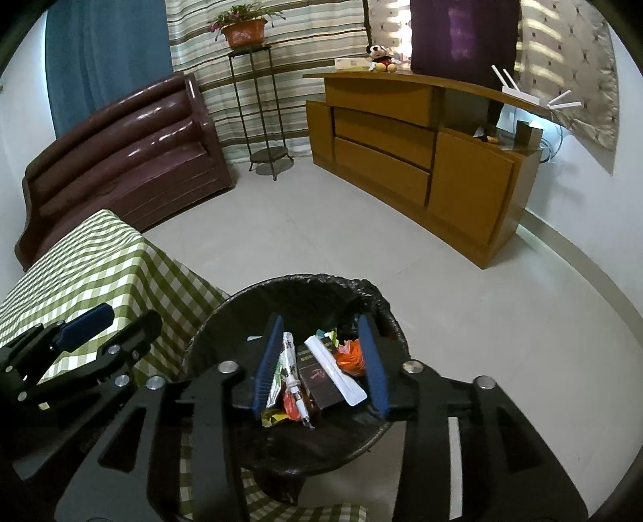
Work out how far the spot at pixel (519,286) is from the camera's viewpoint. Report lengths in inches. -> About 30.4 inches.
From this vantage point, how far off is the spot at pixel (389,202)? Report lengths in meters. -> The depth is 1.212 meters.
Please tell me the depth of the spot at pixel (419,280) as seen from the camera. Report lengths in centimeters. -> That's 87.4 centimeters.
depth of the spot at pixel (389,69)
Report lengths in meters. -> That's 0.969 meters.
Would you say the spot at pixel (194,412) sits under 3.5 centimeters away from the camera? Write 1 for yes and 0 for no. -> 0
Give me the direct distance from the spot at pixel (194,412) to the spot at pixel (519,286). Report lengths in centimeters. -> Somewhere around 111.3 centimeters.
